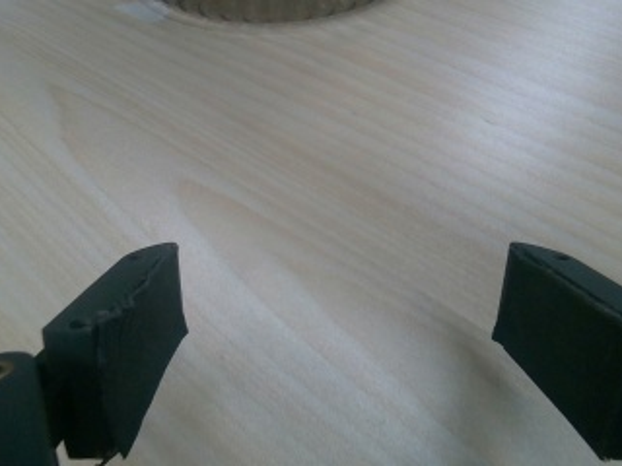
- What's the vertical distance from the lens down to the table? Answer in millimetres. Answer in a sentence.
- It's 111 millimetres up.
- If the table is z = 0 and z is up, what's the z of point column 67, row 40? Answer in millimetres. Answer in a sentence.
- It's 0 millimetres up.
